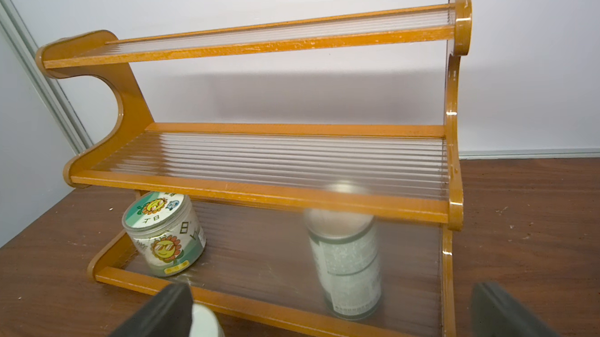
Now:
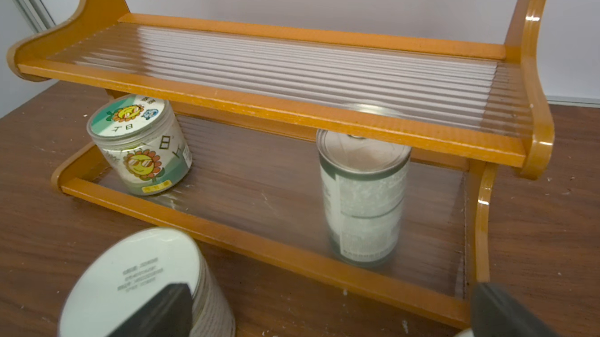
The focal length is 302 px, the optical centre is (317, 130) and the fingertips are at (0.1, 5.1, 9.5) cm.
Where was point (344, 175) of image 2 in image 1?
[325, 241]
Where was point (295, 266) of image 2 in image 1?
[296, 325]
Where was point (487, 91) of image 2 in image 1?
[428, 164]
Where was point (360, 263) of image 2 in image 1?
[351, 316]
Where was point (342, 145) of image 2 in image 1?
[323, 217]
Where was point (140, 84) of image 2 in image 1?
[167, 184]
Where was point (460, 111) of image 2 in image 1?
[408, 183]
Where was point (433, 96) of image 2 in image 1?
[389, 172]
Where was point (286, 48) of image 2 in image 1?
[279, 142]
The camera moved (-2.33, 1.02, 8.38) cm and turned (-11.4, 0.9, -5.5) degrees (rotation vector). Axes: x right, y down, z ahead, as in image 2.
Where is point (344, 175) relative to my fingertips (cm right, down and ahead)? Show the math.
Match in image 1: (325, 241)
Lens distortion: small
Without the rotation = (325, 241) rotated by (11.4, -0.9, 5.5) degrees = (313, 177)
Shift in x = 313 - 344 = -31 px
Pixels from centre = 313 - 317 = -4 px
Depth = (focal length * move right - pixels from centre * move ahead) / shift = (302 * (-2.33) - (-4) * 8.38) / (-31) = (-703.66 - (-33.52)) / (-31) = -670.14 / (-31) = 21.6 cm
Right of the camera ~ 1.9 cm
Down from the camera ~ 3.0 cm
Offset = (right, down, depth) - fingertips = (1.9, 3.0, 21.6) - (0.1, 5.1, 9.5) = (1.8, -2.1, 12.1) cm
Is that point where the fingertips would close? no
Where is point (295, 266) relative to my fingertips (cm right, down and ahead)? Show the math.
Match in image 1: (296, 325)
Lens distortion: small, but non-square pixels can throw off triangulation
Depth by eye ~ 28.5 cm
Right of the camera ~ -2.1 cm
Down from the camera ~ 12.0 cm
Offset = (right, down, depth) - fingertips = (-2.1, 12.0, 28.5) - (0.1, 5.1, 9.5) = (-2.2, 6.9, 19.0) cm
Is that point where the fingertips would close? no
